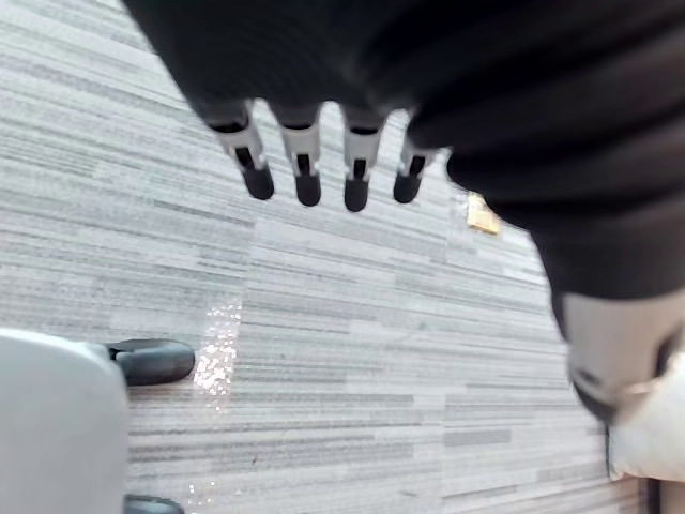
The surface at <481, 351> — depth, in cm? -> 81.9cm
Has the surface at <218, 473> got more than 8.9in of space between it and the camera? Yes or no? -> Yes
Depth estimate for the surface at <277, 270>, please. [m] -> 0.628m
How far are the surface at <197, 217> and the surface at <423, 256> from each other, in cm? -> 49.9cm
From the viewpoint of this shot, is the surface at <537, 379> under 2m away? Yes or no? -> Yes
